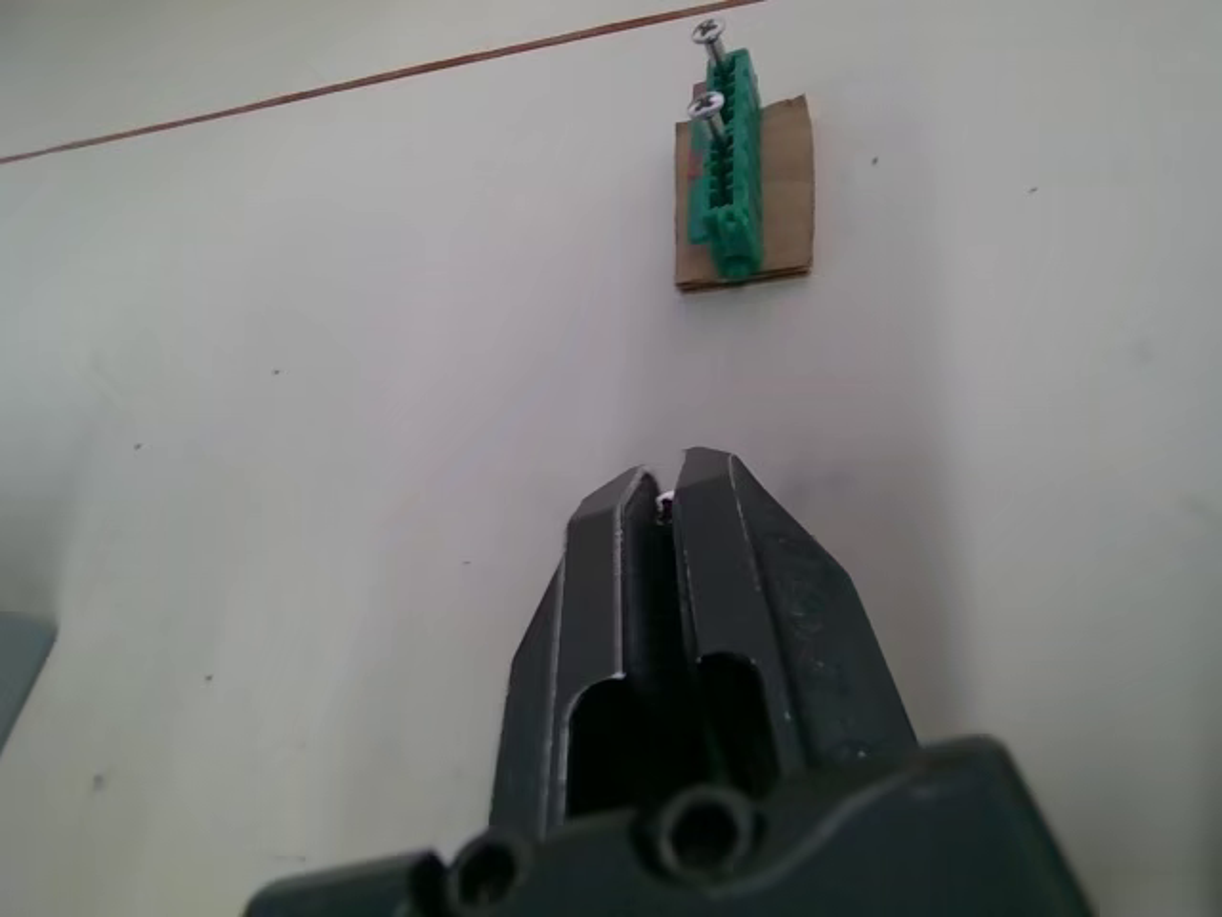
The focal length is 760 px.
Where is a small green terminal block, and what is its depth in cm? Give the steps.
Position in the image: (722, 195)
Opposite edges: (724, 56), (724, 277)
Size in the image = 277 - 56 = 221 px
Actual size ~ 4.1 cm
Distance = focal length * actual size / size in the image = 760 * 4.1 / 221 = 14.1 cm
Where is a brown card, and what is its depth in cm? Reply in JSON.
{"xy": [787, 144], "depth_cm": 14.2}
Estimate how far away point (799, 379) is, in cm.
12.1
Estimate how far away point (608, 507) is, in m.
0.085
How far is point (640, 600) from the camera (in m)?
0.072
